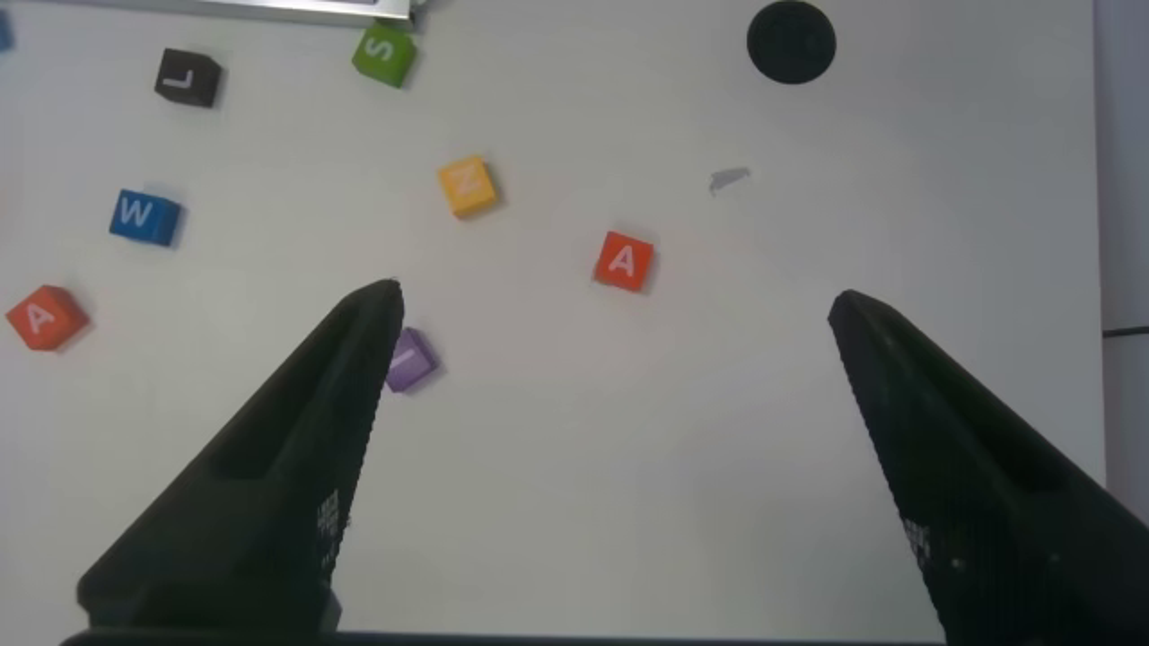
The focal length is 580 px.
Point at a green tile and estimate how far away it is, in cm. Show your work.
Pixel: (385, 54)
Edge pixels: (361, 43), (410, 66)
Size in pixels = sqrt((410 - 361)^2 + (66 - 43)^2) = 54 px
Actual size: about 3.2 cm
Depth = focal length * actual size / size in pixels = 580 * 3.2 / 54 = 34.4 cm
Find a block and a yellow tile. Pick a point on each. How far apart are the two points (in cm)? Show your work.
Block: pixel (146, 216), depth: about 35.9 cm
Yellow tile: pixel (464, 178), depth: about 35.9 cm
Gap in the image plane: about 20.0 cm
Depth gap = 35.9 - 35.9 = 0.0 cm
Total distance = sqrt(gap in the image plane^2 + depth gap^2) = sqrt(20.0^2 + 0.0^2) = 20.0 cm
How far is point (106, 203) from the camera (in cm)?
37.6
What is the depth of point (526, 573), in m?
0.354
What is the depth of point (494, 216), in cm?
37.4
